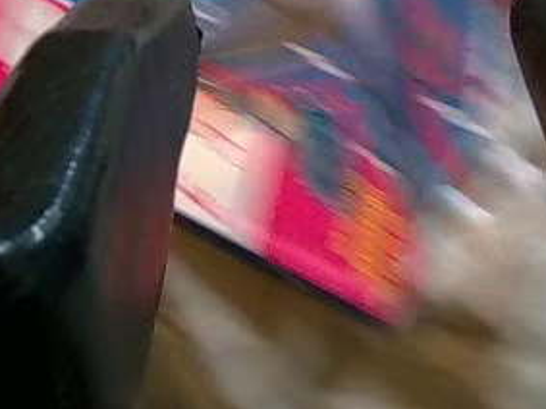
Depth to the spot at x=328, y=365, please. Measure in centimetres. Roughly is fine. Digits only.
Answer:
24
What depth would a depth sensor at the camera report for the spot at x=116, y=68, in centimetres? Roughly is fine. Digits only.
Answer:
7
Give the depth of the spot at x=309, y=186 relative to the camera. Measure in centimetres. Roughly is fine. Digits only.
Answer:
25
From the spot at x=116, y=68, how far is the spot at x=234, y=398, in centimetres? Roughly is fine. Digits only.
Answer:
20
